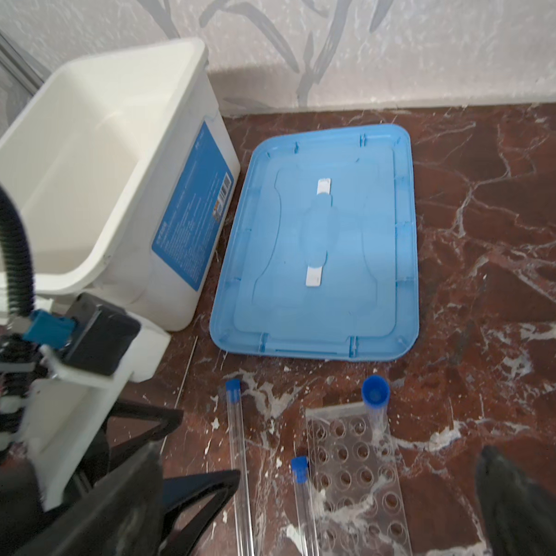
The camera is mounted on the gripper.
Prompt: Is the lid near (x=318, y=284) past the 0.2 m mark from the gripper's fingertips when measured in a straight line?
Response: Yes.

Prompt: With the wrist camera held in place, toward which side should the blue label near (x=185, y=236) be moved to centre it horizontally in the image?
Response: Right.

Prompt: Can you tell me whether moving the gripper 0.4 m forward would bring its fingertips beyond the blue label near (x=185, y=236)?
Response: Yes.

